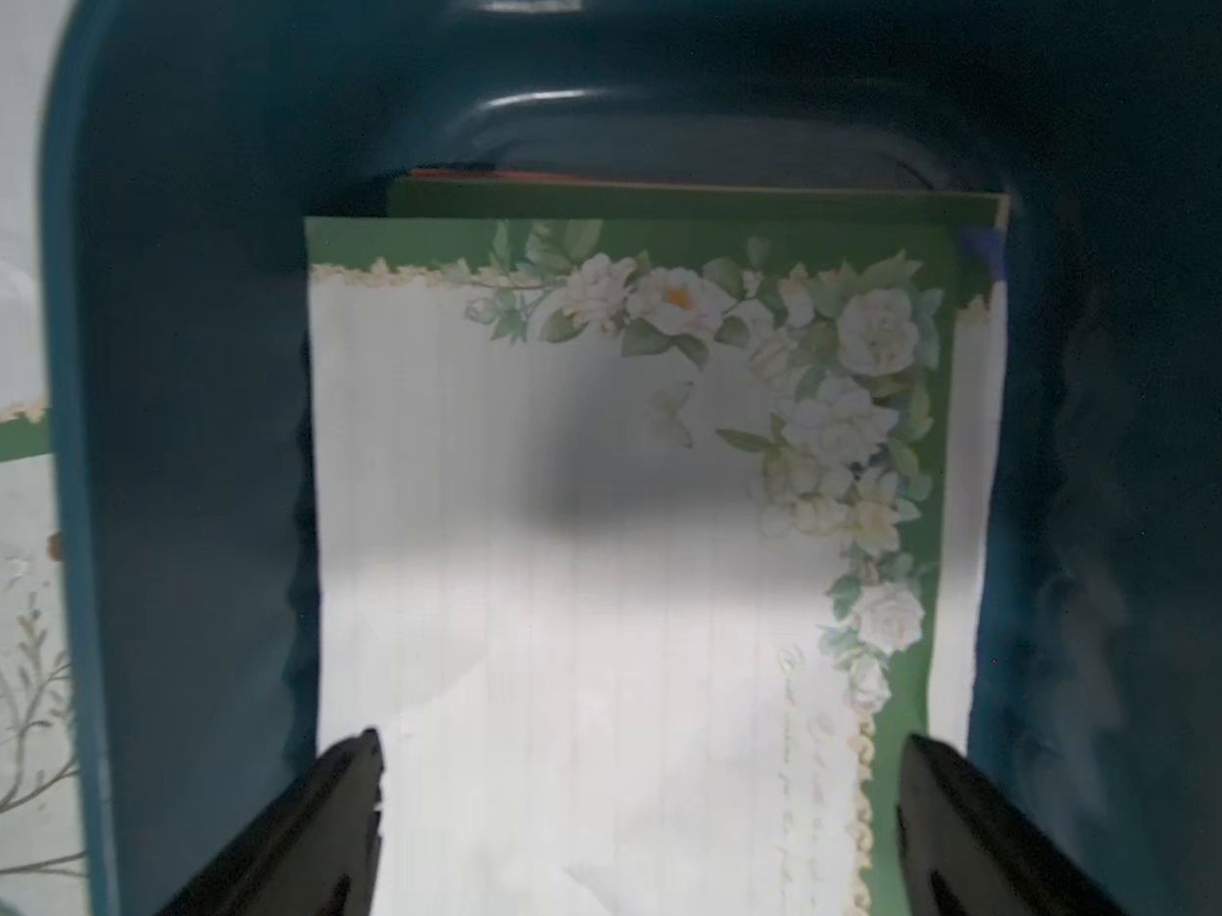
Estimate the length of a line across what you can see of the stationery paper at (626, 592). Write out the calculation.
Physical span ~ 13.3 cm
Opposite edges: (321, 592), (979, 592)
Span in the image = 979 - 321 = 658 px
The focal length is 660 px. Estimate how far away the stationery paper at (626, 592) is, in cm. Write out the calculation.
Depth = focal length * physical span / span in the image = 660 * 13.3 / 658 = 13.3 cm
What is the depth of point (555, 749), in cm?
14.1
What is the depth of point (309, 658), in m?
0.13
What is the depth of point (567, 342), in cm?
13.1
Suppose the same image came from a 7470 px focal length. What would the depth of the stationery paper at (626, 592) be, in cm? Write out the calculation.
Depth = focal length * physical span / span in the image = 7470 * 13.3 / 658 = 151.0 cm
